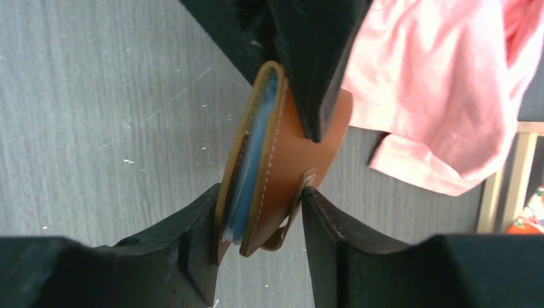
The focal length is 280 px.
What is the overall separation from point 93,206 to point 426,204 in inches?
13.92

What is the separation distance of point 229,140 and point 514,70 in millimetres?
272

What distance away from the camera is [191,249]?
0.229 feet

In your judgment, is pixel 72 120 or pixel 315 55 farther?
pixel 72 120

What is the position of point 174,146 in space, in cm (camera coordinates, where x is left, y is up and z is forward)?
(7.5, 0.9, 22.0)

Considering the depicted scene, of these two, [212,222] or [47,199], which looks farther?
[47,199]

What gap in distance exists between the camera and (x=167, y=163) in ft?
0.721

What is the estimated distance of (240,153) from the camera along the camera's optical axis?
0.097 m

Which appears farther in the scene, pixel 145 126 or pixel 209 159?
pixel 209 159

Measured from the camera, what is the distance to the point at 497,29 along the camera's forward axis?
0.214 metres

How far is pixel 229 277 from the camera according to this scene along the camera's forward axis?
25.4 centimetres

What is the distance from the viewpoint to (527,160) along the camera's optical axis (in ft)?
1.088

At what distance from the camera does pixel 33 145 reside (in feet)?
0.607

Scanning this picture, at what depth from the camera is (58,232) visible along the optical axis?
0.198m

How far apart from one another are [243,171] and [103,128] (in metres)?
0.152

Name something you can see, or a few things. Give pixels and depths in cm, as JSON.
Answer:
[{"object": "card holder", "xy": [283, 161], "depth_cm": 10.5}]

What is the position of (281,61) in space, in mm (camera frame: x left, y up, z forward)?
(-4, 28, 82)

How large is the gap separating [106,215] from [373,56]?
26.5 cm
